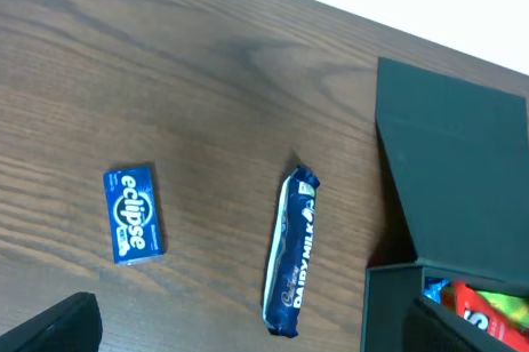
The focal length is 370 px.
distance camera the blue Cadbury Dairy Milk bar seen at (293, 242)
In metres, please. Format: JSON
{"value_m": 0.325}
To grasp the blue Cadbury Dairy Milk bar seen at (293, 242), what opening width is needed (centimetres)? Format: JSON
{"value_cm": 3.7}
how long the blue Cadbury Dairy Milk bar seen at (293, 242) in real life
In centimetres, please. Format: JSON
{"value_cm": 15.0}
